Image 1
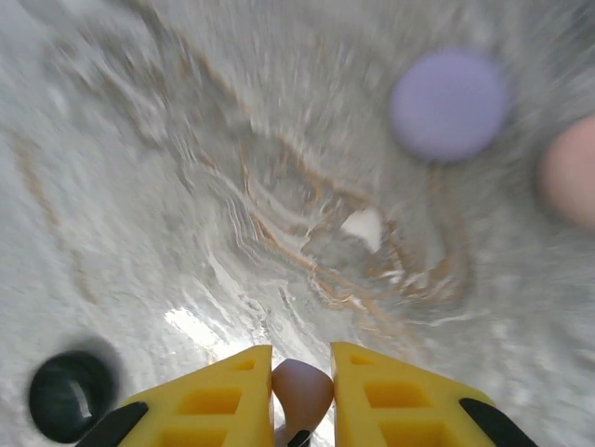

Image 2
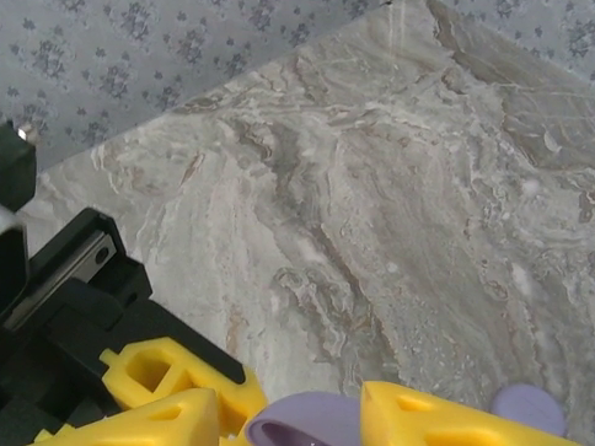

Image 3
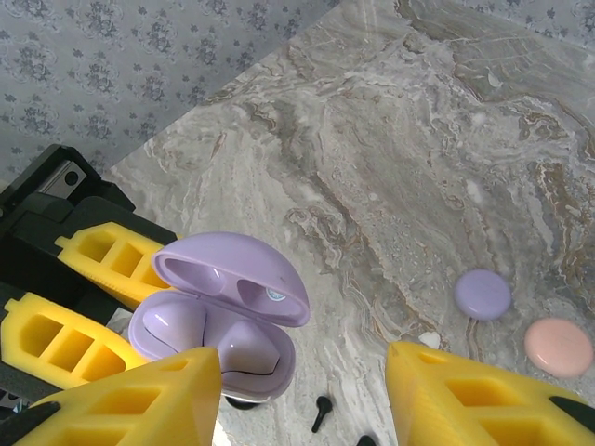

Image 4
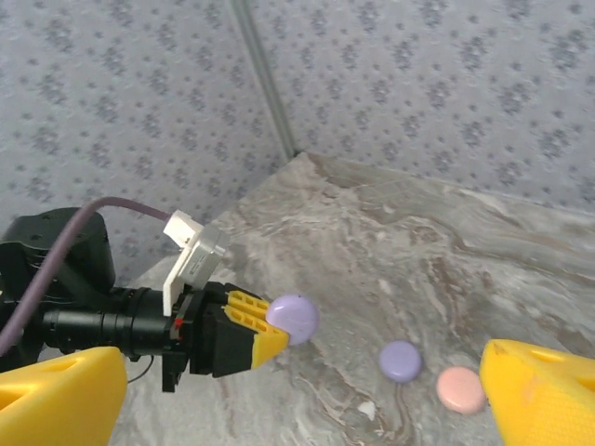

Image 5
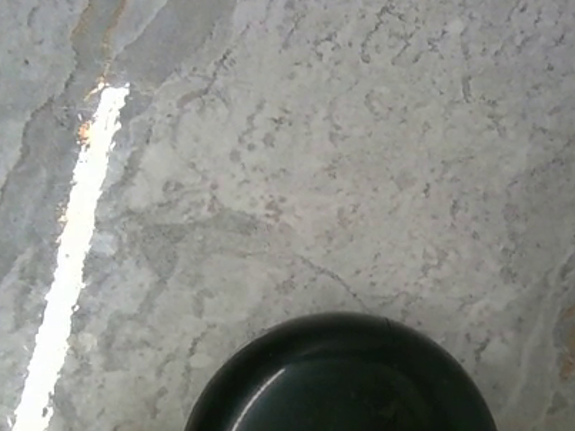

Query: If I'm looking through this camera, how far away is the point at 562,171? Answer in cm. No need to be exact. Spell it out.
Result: ten centimetres
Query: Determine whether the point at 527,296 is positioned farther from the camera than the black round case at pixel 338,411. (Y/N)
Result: Y
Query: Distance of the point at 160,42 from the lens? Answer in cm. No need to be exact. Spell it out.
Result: eleven centimetres
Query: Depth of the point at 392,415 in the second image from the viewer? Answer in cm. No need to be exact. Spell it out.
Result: eight centimetres
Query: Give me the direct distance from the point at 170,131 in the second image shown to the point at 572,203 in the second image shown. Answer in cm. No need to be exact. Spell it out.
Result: forty-six centimetres
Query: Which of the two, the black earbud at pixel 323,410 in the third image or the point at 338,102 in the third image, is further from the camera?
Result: the point at 338,102 in the third image
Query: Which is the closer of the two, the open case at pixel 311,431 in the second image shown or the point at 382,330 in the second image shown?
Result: the open case at pixel 311,431 in the second image shown
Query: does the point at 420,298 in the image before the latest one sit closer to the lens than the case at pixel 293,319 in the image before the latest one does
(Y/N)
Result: N
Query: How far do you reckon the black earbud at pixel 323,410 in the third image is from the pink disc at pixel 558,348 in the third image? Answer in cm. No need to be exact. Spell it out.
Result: twenty-one centimetres
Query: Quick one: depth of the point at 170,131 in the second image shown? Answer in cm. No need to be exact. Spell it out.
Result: sixty-one centimetres
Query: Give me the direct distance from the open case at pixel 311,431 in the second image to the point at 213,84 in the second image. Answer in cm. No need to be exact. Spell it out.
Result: sixty-nine centimetres
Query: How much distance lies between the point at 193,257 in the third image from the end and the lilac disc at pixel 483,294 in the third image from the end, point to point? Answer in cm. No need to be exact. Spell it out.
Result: thirty-two centimetres
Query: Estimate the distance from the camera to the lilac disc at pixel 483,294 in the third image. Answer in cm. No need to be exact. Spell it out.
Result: thirty-four centimetres
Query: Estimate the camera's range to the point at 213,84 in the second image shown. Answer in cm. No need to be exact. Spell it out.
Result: seventy-three centimetres
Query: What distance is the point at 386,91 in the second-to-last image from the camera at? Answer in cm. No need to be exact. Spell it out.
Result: sixty-seven centimetres
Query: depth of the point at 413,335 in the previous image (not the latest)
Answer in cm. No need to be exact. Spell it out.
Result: forty-seven centimetres
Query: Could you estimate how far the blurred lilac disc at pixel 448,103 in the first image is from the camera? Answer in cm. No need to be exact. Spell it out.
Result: sixteen centimetres
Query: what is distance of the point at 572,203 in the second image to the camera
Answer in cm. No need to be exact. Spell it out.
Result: forty-eight centimetres
